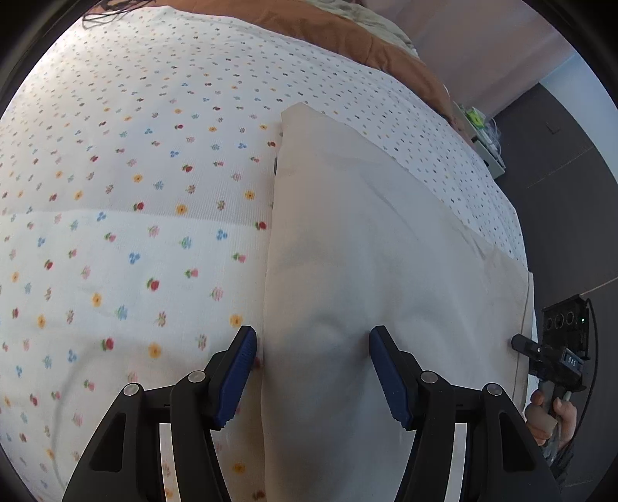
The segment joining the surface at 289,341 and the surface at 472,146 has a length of 81.5 cm.
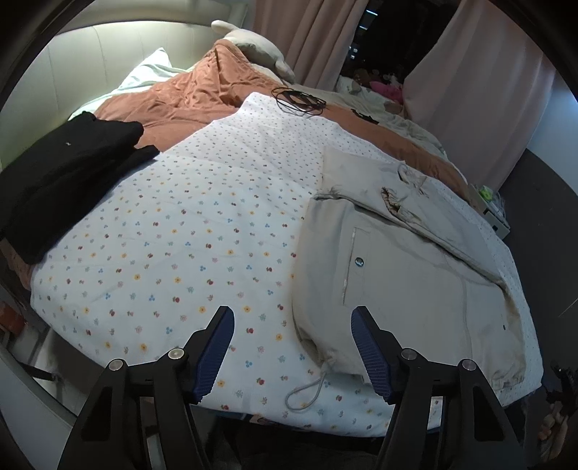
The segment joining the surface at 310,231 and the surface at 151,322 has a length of 23.3 cm.
